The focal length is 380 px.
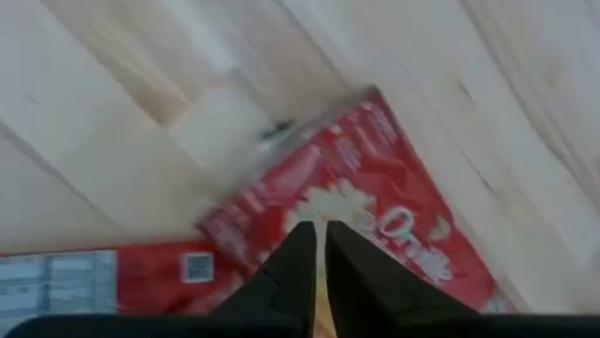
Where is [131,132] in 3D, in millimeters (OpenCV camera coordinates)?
(-72, -16, 158)

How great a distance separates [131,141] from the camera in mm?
159

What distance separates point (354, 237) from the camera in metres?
0.093

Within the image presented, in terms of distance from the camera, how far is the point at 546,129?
0.236m

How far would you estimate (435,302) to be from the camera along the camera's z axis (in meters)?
0.063

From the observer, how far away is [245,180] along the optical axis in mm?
174

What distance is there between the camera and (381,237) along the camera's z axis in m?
0.176

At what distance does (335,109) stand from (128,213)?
0.107 m

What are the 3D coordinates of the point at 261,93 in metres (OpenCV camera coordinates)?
(-0.018, -0.035, 0.175)

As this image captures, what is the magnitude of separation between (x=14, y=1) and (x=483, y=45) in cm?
22.3

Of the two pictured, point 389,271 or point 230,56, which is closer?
point 389,271

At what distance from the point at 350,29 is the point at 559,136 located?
0.152m

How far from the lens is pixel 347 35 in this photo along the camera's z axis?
188mm

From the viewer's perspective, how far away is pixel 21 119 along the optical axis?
14.5cm

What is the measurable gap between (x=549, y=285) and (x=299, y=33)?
0.724 ft

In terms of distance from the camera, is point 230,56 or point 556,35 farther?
point 556,35
